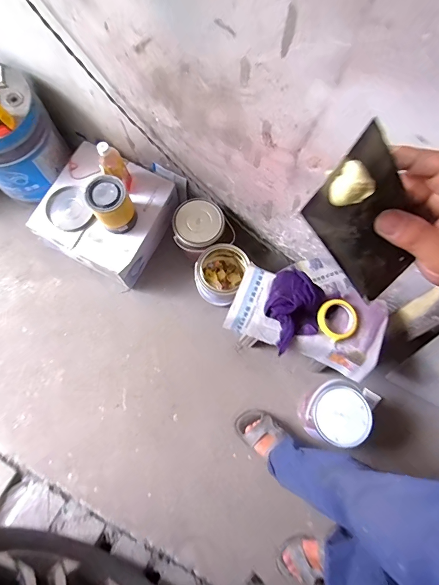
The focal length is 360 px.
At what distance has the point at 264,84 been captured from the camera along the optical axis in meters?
0.662

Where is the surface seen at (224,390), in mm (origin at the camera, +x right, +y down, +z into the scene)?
(17, 308, 1134)

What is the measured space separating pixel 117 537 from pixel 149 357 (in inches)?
20.43

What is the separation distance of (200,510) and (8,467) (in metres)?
0.588

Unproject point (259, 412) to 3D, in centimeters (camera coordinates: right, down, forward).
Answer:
(12.1, 36.2, 108.2)

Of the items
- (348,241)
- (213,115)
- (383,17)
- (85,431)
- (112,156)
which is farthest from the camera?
(85,431)

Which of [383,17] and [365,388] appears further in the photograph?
[365,388]

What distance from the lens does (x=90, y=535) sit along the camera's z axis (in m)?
1.051

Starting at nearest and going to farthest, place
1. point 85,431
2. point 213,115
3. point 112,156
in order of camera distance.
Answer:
point 213,115
point 112,156
point 85,431

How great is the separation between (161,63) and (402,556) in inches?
38.08

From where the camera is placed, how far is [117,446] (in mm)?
1072

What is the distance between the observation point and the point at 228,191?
1.082 meters

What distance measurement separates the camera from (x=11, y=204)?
1287 millimetres

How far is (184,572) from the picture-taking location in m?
1.029

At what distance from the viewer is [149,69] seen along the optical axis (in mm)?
794

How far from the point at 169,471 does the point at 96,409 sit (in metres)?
0.290

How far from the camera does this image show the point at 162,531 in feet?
3.383

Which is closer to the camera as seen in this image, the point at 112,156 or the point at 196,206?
the point at 112,156

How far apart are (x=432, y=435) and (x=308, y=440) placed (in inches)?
17.72

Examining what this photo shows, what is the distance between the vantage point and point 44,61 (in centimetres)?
97.1

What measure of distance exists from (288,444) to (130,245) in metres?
0.707

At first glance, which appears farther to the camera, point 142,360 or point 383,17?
point 142,360

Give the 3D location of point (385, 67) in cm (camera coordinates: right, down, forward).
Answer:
(24.4, -33.1, 53.0)
